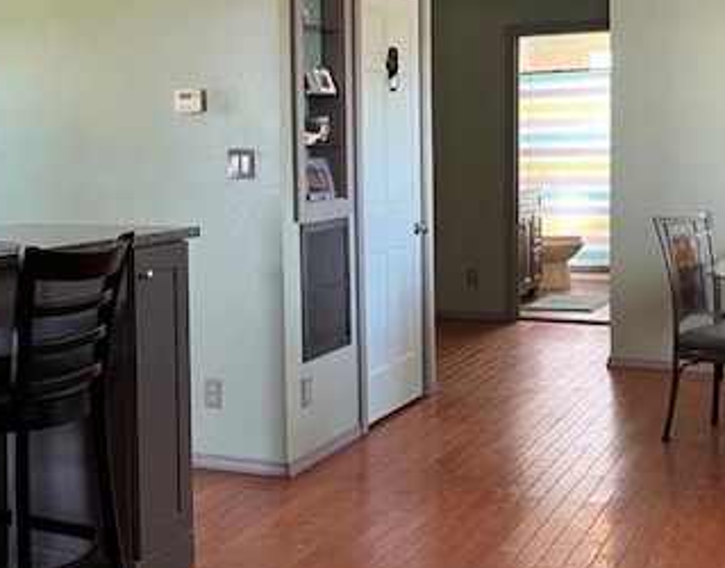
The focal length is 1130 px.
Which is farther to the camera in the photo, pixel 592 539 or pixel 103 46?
pixel 103 46

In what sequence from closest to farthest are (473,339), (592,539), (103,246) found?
(103,246)
(592,539)
(473,339)

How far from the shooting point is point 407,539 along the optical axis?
3810 mm

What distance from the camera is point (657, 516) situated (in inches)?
160

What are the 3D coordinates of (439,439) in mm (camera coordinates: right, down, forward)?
(336, 686, 5116)

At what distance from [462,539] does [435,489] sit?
56cm

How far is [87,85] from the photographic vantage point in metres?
4.63

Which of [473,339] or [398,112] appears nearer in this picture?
[398,112]

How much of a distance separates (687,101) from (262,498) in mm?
3519

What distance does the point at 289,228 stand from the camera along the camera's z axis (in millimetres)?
4463

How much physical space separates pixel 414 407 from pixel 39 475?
2.74 meters

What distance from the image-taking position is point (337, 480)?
4487 millimetres

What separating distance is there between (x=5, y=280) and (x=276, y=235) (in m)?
1.77

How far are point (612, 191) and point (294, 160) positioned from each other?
8.93 ft

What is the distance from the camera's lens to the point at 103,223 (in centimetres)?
467

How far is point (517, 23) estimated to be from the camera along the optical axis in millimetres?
8018

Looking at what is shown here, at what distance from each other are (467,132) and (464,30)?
737 mm

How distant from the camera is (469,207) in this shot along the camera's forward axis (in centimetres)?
837

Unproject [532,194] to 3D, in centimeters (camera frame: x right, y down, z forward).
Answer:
(152, -82, 1038)

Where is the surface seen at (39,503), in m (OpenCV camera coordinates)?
(-0.94, 0.64, 3.29)

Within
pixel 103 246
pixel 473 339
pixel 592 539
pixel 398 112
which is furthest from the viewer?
pixel 473 339

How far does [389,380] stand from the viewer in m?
5.53

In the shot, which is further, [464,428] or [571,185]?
[571,185]
